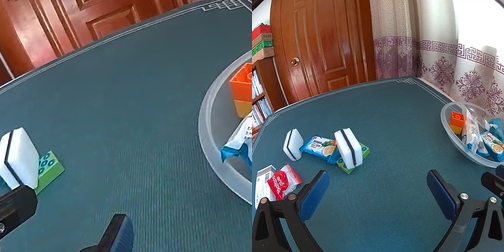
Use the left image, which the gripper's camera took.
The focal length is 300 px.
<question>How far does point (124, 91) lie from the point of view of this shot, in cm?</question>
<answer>38.5 cm.</answer>
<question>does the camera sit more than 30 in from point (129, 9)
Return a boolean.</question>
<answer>True</answer>
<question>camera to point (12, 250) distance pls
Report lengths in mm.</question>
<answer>Depth: 257 mm.</answer>
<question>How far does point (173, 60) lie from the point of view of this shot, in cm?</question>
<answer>That's 39.1 cm.</answer>
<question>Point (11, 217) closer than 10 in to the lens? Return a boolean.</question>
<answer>True</answer>
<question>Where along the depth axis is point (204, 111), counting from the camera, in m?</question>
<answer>Estimated at 0.227 m.</answer>
